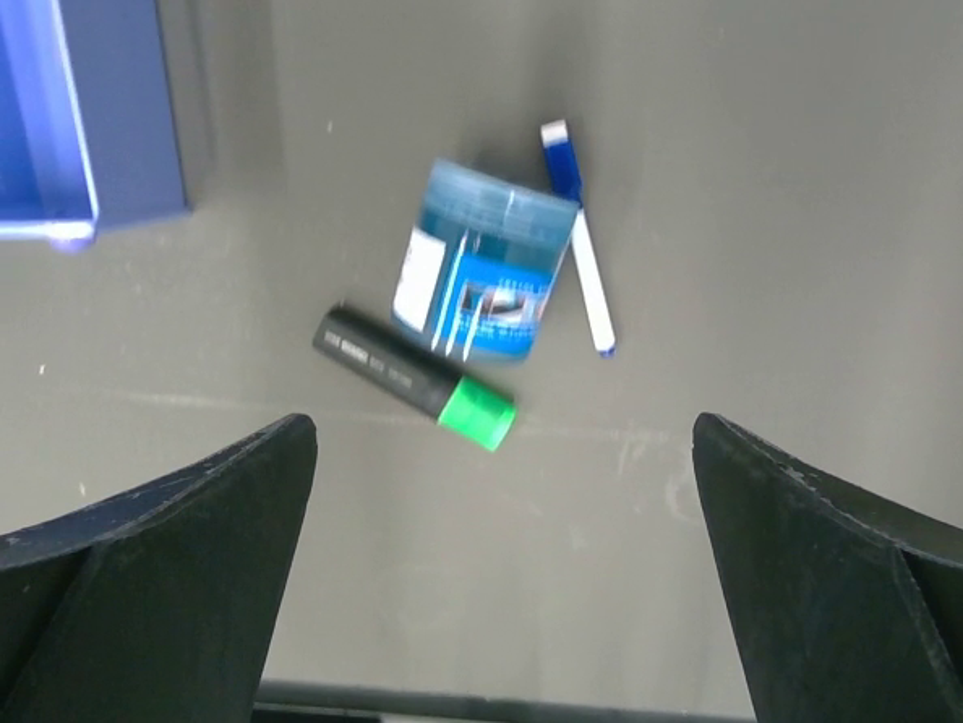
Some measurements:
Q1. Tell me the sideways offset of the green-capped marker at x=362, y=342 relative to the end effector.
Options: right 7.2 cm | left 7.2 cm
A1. left 7.2 cm

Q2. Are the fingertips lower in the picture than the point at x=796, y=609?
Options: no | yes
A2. no

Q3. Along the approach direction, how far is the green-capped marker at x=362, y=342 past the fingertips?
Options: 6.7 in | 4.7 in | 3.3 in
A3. 4.7 in

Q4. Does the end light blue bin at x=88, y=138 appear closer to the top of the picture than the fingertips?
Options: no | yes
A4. yes

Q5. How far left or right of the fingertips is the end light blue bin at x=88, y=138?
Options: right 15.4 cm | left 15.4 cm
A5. left 15.4 cm

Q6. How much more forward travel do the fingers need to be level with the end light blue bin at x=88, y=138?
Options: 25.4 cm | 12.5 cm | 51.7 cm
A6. 12.5 cm

